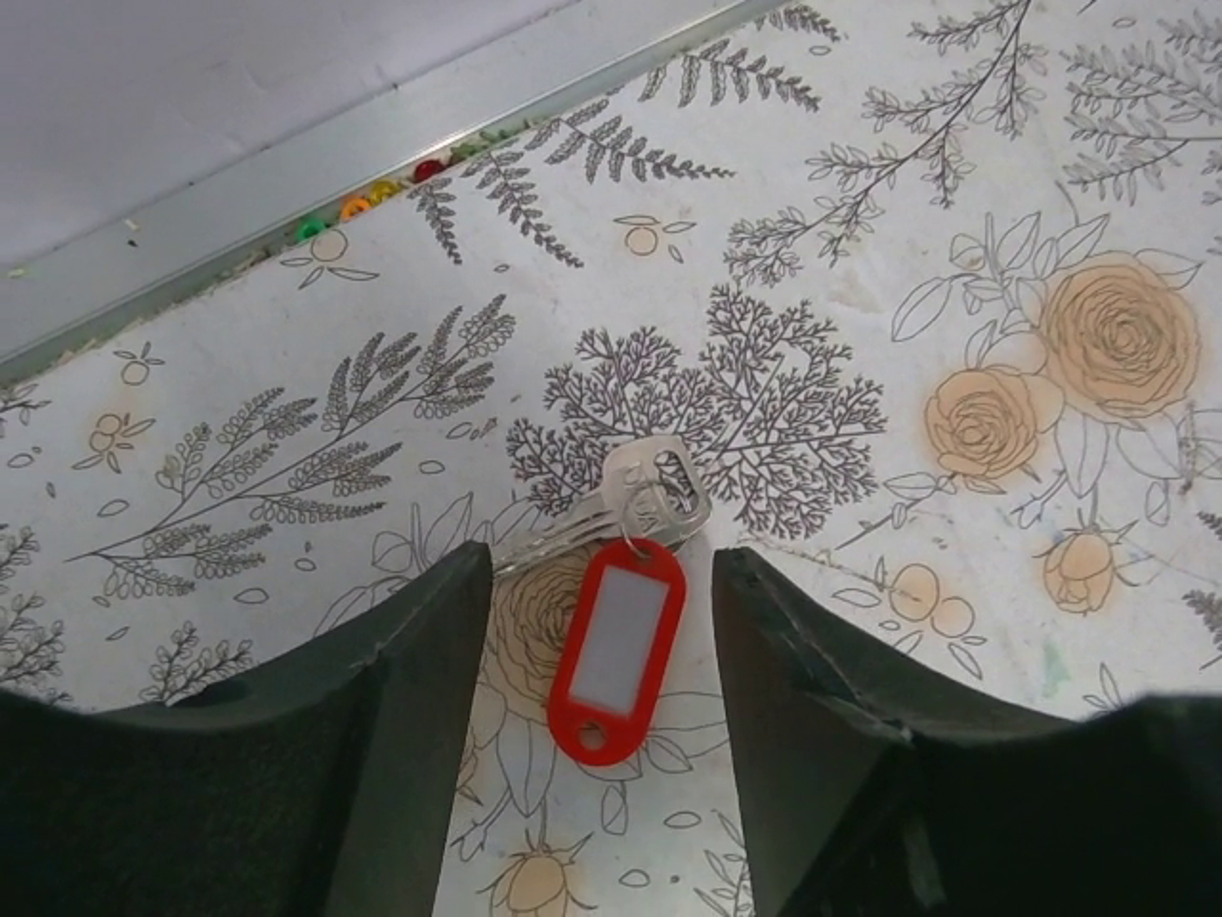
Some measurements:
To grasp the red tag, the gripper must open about 2.1 cm.
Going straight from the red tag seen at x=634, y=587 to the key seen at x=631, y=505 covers 1.8 cm.
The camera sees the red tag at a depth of 15.9 cm.
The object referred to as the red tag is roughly 4.9 cm long.
